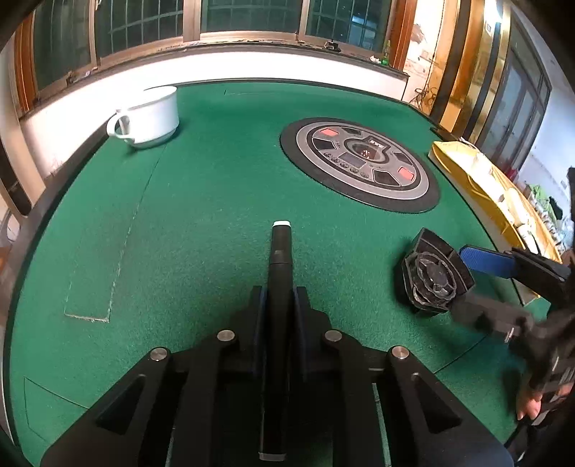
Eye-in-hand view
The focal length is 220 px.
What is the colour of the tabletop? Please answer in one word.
Green
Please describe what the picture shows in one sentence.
The picture shows a table holding a cup, a slim black stick and a round panel-like object, with dark mechanical parts in the foreground and windows in the background.
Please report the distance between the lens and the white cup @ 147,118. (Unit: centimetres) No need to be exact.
Around 20 cm.
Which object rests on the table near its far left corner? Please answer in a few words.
A white cup
